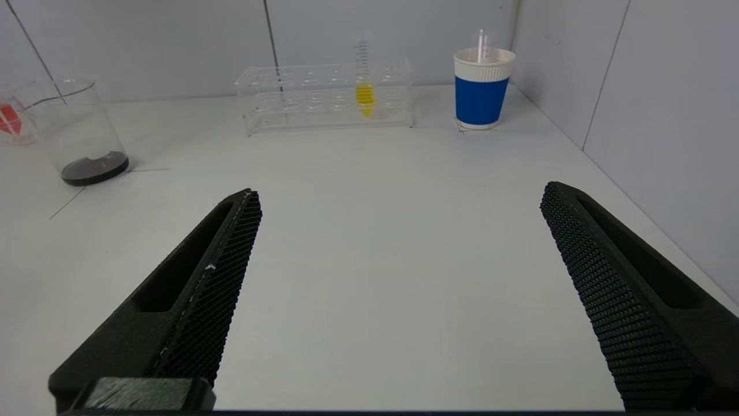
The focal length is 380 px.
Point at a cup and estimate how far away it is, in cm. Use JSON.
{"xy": [481, 77], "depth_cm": 46.1}
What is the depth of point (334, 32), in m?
0.619
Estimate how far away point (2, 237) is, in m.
0.368
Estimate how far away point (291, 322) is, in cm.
27.0
